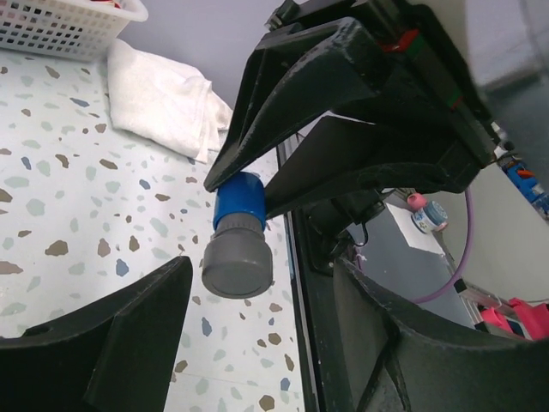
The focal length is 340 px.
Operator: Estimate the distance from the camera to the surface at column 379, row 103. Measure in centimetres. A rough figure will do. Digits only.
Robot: 14
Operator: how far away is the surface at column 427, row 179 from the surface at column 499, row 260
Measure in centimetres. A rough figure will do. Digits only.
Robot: 252
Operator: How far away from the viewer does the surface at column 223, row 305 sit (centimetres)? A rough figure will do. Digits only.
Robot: 37
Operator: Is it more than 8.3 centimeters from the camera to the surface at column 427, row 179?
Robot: Yes.
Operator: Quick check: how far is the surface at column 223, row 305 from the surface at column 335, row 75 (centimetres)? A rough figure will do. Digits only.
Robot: 32
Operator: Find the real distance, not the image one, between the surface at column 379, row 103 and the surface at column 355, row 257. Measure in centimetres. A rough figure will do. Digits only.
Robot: 49
